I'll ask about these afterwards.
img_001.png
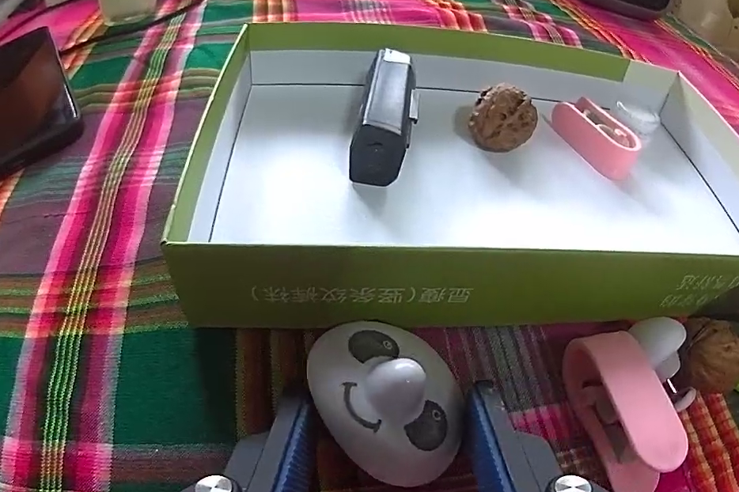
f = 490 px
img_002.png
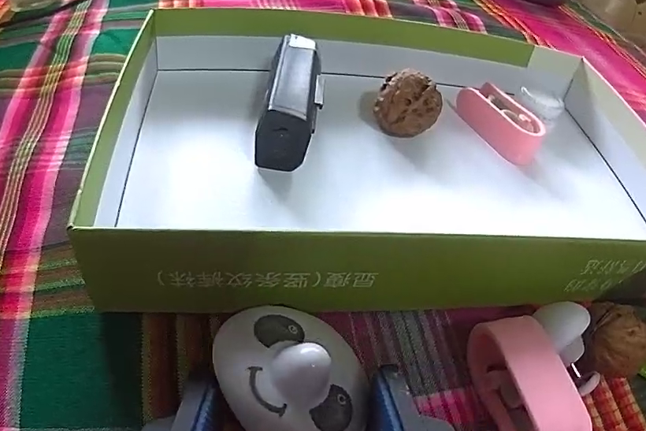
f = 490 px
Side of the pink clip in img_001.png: right.
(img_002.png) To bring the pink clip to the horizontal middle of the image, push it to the left.
